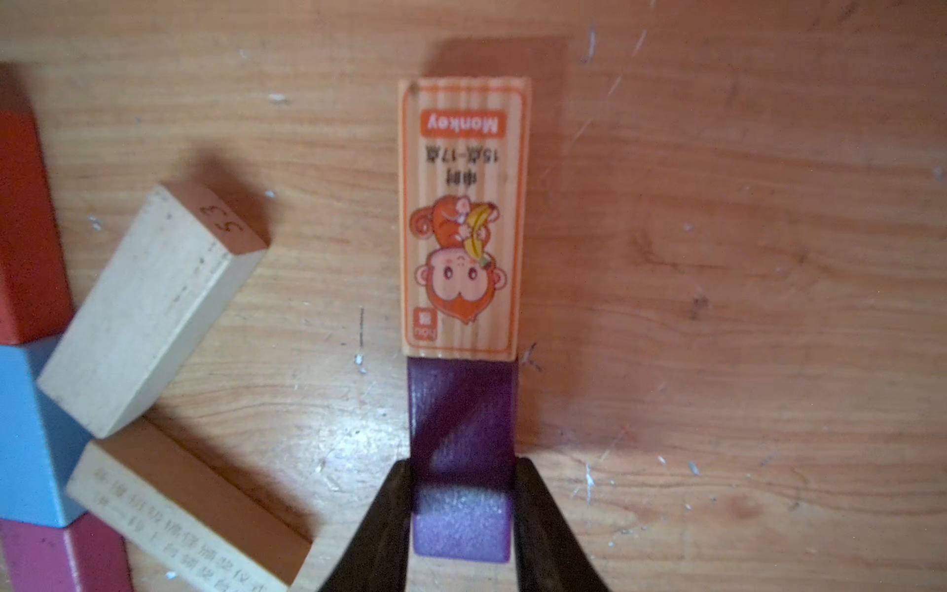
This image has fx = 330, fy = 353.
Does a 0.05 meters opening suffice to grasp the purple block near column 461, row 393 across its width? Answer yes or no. yes
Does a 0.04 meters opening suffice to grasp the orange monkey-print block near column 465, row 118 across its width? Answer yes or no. yes
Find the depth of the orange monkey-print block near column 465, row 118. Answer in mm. 69 millimeters
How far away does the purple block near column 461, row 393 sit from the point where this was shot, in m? 0.083 meters
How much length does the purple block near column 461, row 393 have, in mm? 54 millimeters
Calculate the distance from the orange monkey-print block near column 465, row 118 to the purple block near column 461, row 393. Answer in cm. 5.9 centimeters
